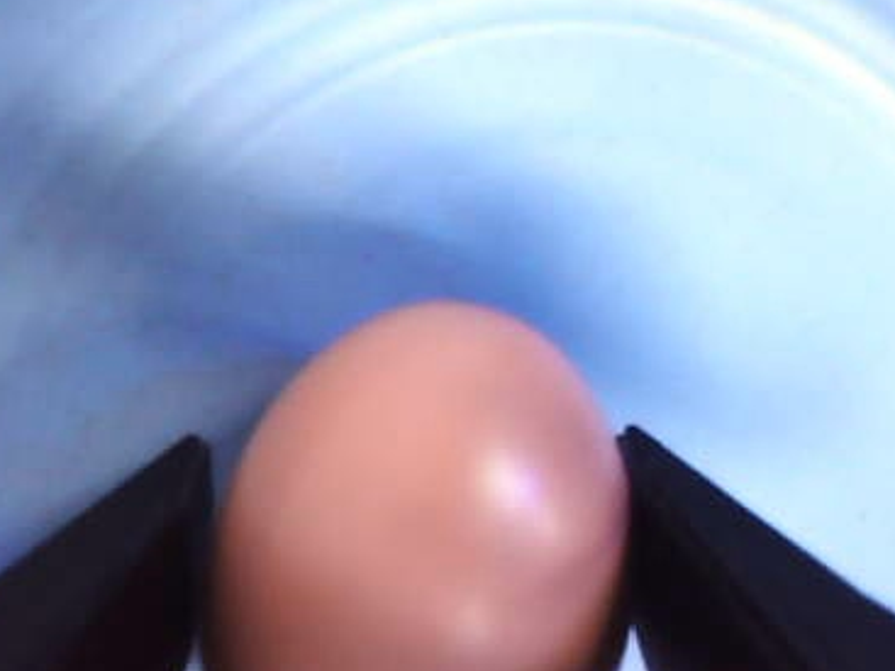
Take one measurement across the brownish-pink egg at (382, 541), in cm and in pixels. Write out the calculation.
Physical size: about 4.0 cm
Edge pixels: (218, 541), (623, 541)
Size in the image = 623 - 218 = 405 px
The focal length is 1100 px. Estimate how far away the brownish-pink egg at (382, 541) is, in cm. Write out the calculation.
Distance from the camera = focal length * physical size / size in the image = 1100 * 4.0 / 405 = 10.9 cm
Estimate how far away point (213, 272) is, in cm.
14.0
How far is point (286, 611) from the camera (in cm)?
10.2
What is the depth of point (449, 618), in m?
0.10
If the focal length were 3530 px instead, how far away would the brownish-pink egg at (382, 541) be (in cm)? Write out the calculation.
Distance from the camera = focal length * physical size / size in the image = 3530 * 4.0 / 405 = 34.9 cm
